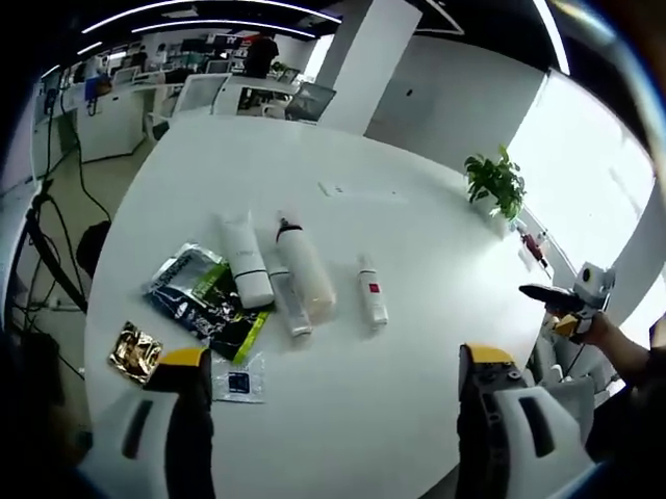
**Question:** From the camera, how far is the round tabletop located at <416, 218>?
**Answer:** 57.3 cm

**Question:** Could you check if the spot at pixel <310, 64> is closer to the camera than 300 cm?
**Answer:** no

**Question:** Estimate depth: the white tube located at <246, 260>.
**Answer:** 25.7 cm

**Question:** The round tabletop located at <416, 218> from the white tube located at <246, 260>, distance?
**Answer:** 46.9 cm

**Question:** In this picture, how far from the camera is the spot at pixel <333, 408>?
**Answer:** 19.6 cm

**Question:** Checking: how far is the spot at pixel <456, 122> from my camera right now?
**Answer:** 218.8 cm

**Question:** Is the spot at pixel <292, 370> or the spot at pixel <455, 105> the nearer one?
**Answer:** the spot at pixel <292, 370>

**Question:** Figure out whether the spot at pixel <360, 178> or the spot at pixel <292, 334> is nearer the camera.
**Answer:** the spot at pixel <292, 334>

